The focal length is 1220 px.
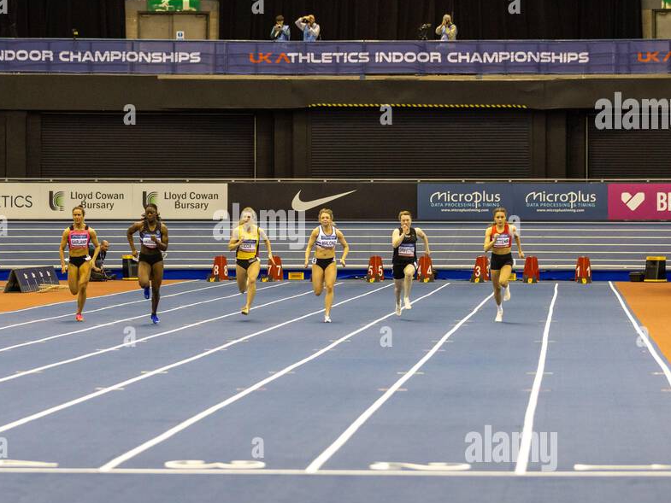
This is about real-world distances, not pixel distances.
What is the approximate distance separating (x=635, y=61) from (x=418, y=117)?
724cm

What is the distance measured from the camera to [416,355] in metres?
16.3

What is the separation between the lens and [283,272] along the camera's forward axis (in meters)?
37.7

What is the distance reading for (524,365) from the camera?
15096 millimetres

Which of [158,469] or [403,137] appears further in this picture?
[403,137]

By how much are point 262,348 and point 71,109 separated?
25.5m

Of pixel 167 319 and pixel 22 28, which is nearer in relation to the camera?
pixel 167 319

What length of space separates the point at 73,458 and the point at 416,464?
2509 mm

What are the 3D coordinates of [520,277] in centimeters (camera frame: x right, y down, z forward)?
(569, 79, 3789)

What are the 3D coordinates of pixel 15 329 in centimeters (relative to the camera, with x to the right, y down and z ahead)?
(-537, 131, 2019)

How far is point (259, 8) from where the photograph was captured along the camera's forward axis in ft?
150

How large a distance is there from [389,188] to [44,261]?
11.0m

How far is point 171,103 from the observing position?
40580mm

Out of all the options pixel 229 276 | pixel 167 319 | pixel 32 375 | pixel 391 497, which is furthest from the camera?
pixel 229 276

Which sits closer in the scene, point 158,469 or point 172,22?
point 158,469

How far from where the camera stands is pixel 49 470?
837 cm

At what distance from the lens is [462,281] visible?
3731 centimetres

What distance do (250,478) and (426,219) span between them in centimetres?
3049

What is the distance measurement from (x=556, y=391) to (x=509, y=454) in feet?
12.3

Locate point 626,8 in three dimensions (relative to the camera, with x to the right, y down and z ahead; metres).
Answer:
(10.70, -8.93, 45.69)

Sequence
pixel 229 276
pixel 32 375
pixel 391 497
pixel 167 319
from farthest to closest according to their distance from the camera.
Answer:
pixel 229 276 > pixel 167 319 > pixel 32 375 > pixel 391 497

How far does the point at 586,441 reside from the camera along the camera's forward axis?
9.74m

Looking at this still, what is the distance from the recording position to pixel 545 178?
133 feet
